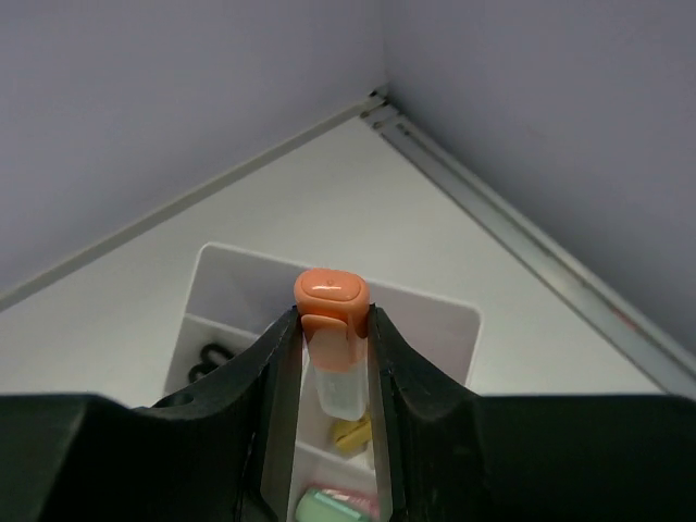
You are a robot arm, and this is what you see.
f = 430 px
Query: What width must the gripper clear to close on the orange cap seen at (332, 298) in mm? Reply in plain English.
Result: 20 millimeters, roughly.
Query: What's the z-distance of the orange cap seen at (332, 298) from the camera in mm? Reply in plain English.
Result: The camera is 131 millimeters from the orange cap seen at (332, 298).
